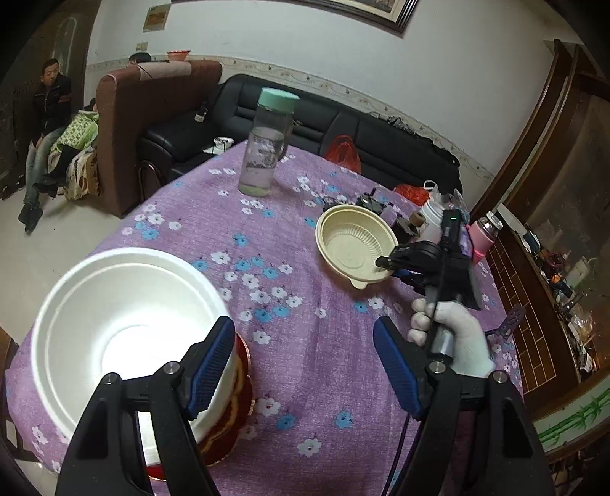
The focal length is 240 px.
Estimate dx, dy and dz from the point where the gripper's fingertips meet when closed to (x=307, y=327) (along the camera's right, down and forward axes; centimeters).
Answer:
(0.3, 5.6, 16.3)

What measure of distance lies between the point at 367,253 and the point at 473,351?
246 millimetres

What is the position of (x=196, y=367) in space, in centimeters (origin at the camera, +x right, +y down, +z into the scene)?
(-4.2, 4.4, 7.7)

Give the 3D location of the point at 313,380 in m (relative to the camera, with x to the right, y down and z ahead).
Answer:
(0.010, 0.143, 0.244)

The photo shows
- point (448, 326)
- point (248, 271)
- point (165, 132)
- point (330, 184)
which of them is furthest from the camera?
point (165, 132)

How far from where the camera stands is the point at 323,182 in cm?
55.9

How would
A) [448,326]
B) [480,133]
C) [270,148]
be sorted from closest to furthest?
[448,326], [270,148], [480,133]

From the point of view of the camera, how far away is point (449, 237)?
0.250 m

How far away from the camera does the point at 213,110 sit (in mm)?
1256

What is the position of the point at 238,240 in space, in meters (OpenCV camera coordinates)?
(-0.103, -0.025, 0.354)

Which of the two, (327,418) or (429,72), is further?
(429,72)

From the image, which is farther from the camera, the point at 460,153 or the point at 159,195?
the point at 460,153

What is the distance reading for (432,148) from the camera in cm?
135.0

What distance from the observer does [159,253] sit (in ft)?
0.499

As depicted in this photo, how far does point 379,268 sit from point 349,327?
11.1 centimetres

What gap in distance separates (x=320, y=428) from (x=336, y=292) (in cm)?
19.9

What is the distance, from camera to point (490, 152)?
1316 mm

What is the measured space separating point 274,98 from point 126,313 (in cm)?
36.2

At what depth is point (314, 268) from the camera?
0.370 meters

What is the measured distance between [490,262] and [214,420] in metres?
1.564

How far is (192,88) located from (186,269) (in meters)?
1.604

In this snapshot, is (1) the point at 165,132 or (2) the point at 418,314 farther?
(1) the point at 165,132

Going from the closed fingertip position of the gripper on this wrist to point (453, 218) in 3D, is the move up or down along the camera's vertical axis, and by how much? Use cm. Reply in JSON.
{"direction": "up", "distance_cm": 8.6}

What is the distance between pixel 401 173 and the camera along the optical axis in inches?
54.44

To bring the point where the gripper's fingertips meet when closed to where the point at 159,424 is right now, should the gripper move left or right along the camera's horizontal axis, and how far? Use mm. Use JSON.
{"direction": "left", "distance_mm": 44}

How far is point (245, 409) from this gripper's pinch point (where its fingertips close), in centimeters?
10.6

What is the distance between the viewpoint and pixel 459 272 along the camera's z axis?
0.692ft
